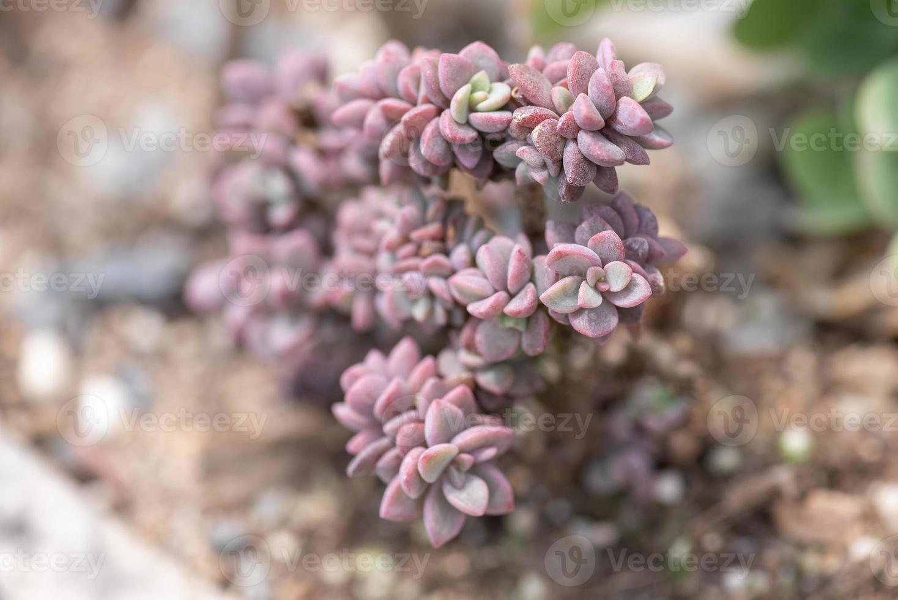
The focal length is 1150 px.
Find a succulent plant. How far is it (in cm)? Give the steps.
Position in the image: (433, 245)
Edge pixels: (350, 475), (537, 48)
Apparent span = √((537 − 350)² + (475 − 48)²) = 466 px
Physical span ≈ 8.7 cm
Depth = focal length × physical span / apparent span = 1150 × 8.7 / 466 = 21.5 cm
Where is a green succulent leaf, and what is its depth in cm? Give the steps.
Position in the image: (823, 177)
Edge pixels: (803, 113), (842, 232)
Apparent span = √((842 − 803)² + (232 − 113)²) = 125 px
Physical span ≈ 3.2 cm
Depth = focal length × physical span / apparent span = 1150 × 3.2 / 125 = 29.4 cm
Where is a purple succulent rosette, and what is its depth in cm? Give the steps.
Position in the image: (424, 442)
Edge pixels: (361, 363), (479, 515)
Apparent span = √((479 − 361)² + (515 − 363)²) = 192 px
Physical span ≈ 3.5 cm
Depth = focal length × physical span / apparent span = 1150 × 3.5 / 192 = 21.0 cm
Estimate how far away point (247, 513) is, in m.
0.28
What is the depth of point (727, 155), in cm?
33.0
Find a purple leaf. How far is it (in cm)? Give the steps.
Position in the image: (441, 517)
Edge pixels: (433, 486), (446, 540)
Apparent span = √((446 − 433)² + (540 − 486)²) = 56 px
Physical span ≈ 1.0 cm
Depth = focal length × physical span / apparent span = 1150 × 1.0 / 56 = 20.5 cm
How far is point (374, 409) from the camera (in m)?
0.21
